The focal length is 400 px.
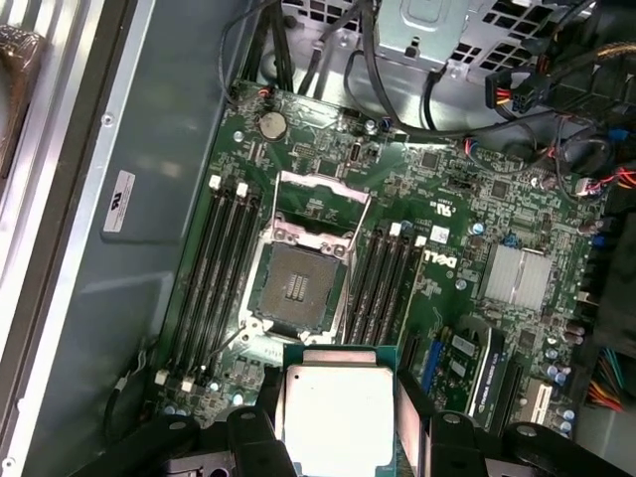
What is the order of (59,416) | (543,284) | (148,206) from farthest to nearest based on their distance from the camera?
(543,284)
(148,206)
(59,416)

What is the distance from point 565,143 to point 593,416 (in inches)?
7.89

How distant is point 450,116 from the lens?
0.32m

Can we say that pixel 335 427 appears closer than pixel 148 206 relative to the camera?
Yes

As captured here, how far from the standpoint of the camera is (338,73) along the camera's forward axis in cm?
31.7

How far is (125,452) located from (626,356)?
0.31m

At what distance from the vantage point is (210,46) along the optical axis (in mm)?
243

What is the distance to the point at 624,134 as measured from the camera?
0.28 metres

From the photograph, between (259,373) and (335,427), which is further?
(259,373)

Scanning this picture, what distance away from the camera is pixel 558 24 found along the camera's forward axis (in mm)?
224

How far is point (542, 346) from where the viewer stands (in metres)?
0.30

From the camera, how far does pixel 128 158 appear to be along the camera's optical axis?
0.18 metres

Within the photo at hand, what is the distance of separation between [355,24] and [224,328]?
253mm

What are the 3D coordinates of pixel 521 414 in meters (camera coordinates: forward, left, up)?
(0.296, -0.156, -0.128)

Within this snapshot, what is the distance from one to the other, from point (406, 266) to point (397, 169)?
0.07 meters

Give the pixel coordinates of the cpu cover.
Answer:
(320, 178)

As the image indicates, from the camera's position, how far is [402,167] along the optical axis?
30.2cm

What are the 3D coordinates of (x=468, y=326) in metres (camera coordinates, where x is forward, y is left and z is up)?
(0.265, -0.103, -0.054)
